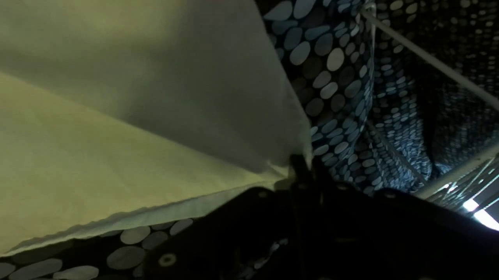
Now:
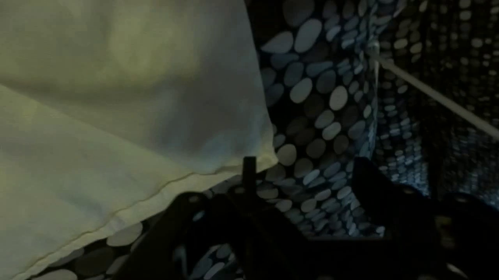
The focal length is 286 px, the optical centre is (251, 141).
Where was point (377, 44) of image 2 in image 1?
[374, 6]
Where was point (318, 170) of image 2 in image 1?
[316, 127]
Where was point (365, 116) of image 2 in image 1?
[361, 75]
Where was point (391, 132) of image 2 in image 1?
[387, 90]
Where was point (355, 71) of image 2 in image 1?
[352, 33]
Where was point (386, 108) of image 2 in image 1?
[382, 67]
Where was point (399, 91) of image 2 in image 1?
[395, 50]
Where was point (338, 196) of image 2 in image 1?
[335, 151]
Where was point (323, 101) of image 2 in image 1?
[321, 63]
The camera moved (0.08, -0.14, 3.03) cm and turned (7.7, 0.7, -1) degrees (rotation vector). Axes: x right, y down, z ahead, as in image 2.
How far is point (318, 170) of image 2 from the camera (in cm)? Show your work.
In image 1: (316, 127)
Lens distortion: small
Without the rotation = (316, 127) rotated by (-7.7, -0.7, 1) degrees = (312, 167)
Parallax in x = 312 - 318 = -6 px, too small to triangulate
Depth ≈ 31.4 cm
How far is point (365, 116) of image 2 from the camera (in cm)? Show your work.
In image 1: (361, 75)
Lens distortion: small
Without the rotation = (361, 75) rotated by (-7.7, -0.7, 1) degrees = (356, 117)
Parallax in x = 356 - 365 = -9 px, too small to triangulate
Depth ≈ 29.9 cm
